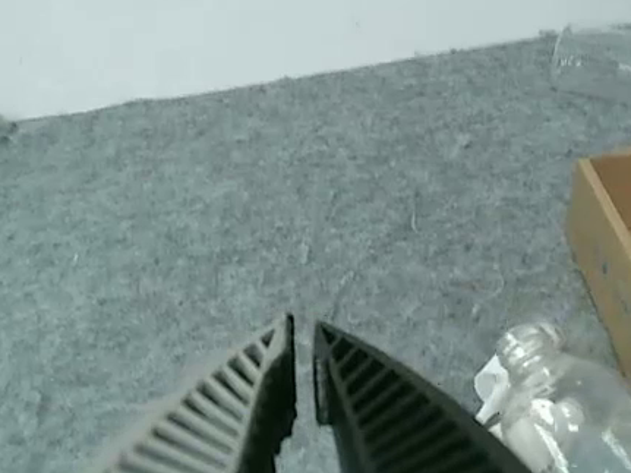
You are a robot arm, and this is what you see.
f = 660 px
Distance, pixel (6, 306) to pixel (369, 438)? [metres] approx. 0.405 m
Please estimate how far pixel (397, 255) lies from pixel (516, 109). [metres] approx. 0.176 m
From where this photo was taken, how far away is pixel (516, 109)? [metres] approx. 0.505 m
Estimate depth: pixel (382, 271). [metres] approx. 0.411 m
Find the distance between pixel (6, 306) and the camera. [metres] approx. 0.444 m
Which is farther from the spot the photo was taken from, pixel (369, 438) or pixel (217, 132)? pixel (217, 132)
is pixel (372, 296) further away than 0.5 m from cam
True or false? false
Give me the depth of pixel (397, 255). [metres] approx. 0.418 m
